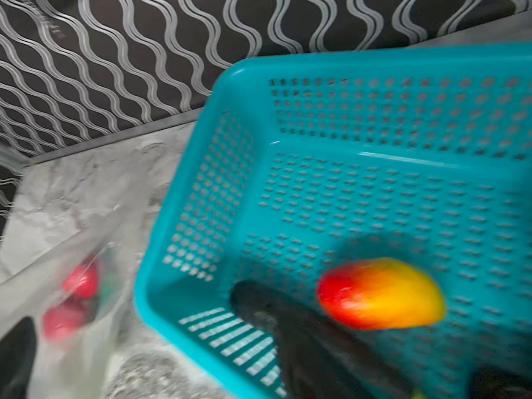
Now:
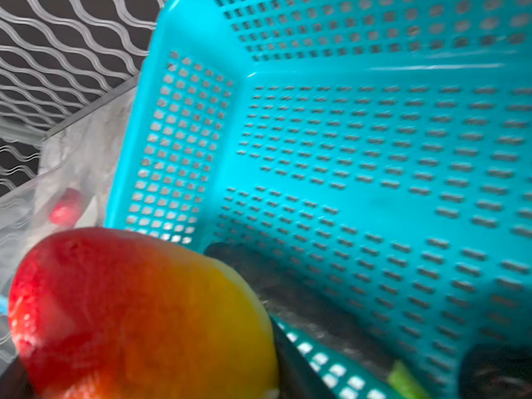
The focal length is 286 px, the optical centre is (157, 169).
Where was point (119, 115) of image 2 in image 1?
[128, 156]
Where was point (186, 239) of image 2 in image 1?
[209, 277]
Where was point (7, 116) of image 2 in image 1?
out of view
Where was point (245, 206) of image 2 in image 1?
[266, 251]
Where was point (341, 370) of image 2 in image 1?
hidden
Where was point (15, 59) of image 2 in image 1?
[36, 83]
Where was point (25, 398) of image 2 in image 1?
on the gripper
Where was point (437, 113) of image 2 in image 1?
[426, 194]
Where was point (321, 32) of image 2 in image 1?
[345, 121]
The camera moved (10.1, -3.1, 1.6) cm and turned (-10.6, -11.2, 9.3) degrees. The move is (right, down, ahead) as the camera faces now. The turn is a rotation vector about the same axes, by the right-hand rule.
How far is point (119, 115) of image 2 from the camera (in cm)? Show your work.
Match in image 1: (128, 156)
Lens distortion: small
Without the rotation = (128, 156) rotated by (10.6, 11.2, -9.3) degrees = (178, 102)
Parallax in x = 178 - 119 = 59 px
Pixels from centre = 178 - 157 = 21 px
Depth = (focal length * move right - pixels from centre * move ahead) / parallax = (286 * 10.1 - 21 * 1.6) / 59 = (2888.6 - 33.6) / 59 = 2855 / 59 = 48.4 cm
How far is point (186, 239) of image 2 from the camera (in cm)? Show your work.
Match in image 1: (209, 277)
Lens distortion: small, but non-square pixels can throw off triangulation
Estimated depth: about 29.9 cm
